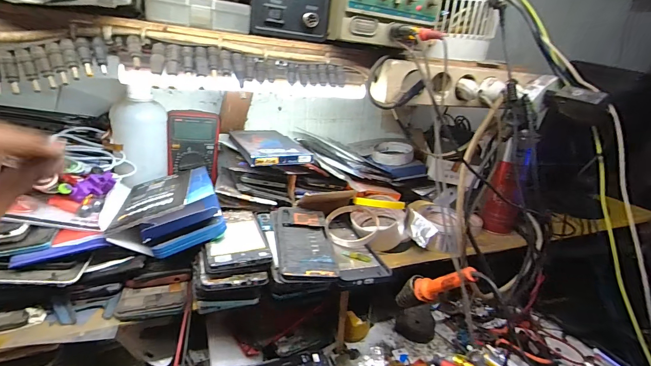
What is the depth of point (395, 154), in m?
0.65
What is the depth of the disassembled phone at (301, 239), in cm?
45.7
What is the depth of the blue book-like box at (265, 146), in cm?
57.1
